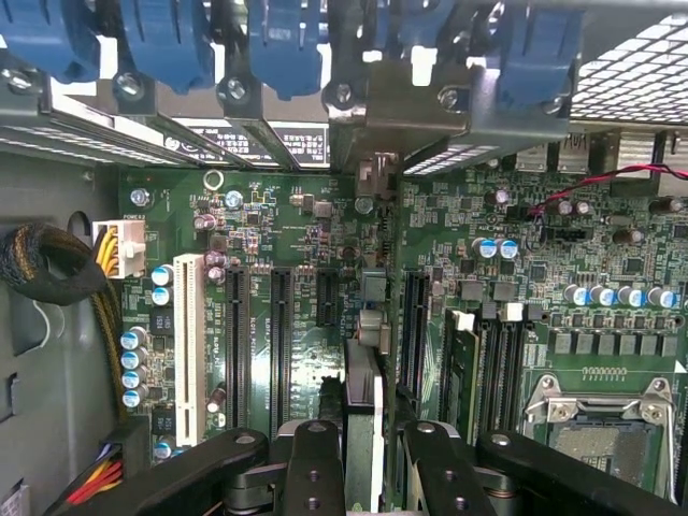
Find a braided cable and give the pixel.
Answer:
(49, 269)

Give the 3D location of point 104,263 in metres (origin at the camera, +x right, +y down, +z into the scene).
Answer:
(-0.091, 0.000, 0.160)

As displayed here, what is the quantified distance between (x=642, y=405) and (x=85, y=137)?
0.252 meters

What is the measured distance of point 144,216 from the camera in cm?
18.9

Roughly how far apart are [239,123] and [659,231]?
0.202 meters

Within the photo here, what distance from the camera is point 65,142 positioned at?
0.383ft

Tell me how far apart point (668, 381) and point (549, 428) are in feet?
0.205

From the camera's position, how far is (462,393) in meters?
0.180

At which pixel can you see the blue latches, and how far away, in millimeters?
(285, 43), 68 millimeters

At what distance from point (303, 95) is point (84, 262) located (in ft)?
0.394

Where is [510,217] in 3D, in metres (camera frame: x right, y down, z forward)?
(0.076, -0.020, 0.191)

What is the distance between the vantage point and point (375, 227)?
193 mm

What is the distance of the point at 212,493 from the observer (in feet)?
0.296

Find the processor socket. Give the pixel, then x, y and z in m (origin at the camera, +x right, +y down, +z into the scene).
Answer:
[598, 426], at (0.125, 0.080, 0.205)

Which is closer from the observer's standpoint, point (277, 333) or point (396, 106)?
point (396, 106)

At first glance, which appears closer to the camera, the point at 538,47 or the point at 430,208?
the point at 538,47

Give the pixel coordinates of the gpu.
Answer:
(366,356)

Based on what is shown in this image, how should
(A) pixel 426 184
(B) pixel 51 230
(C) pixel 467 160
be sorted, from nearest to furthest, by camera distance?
(C) pixel 467 160 → (B) pixel 51 230 → (A) pixel 426 184

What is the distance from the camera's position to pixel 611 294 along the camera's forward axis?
0.623ft

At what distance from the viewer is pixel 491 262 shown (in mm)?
196

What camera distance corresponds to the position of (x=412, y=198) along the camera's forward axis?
192mm
